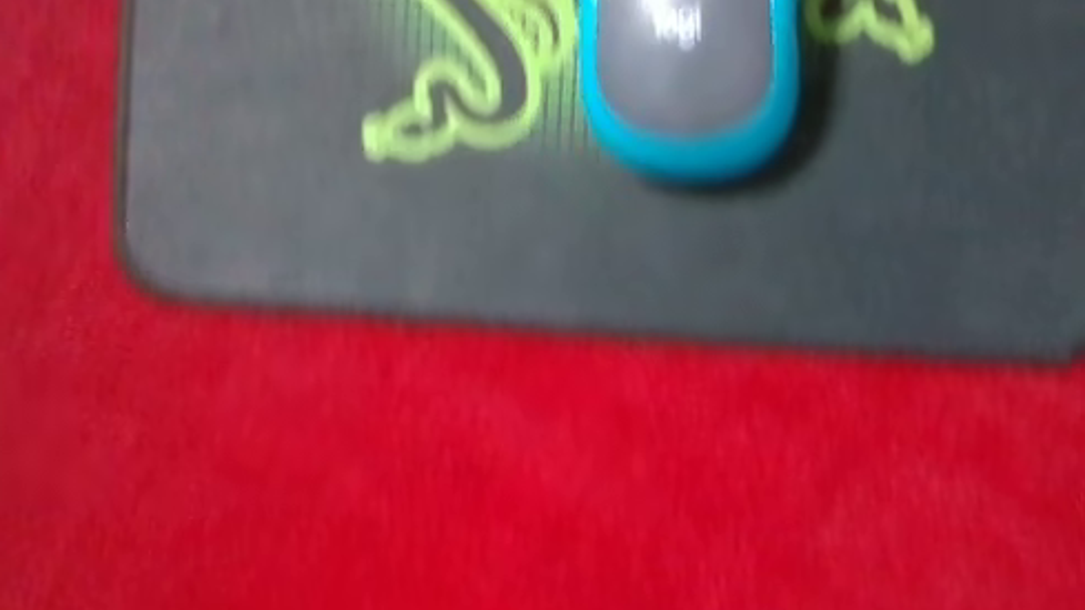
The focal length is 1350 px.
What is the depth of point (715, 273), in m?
0.366
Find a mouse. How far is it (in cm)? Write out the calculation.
Location: (686, 21)
Opposite edges: (582, 59), (799, 59)
Span in pixels = 799 - 582 = 217 px
Real span ≈ 5.3 cm
Distance from the camera = focal length * real span / span in pixels = 1350 * 5.3 / 217 = 33.0 cm
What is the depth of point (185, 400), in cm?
39.1
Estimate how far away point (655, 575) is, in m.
0.378
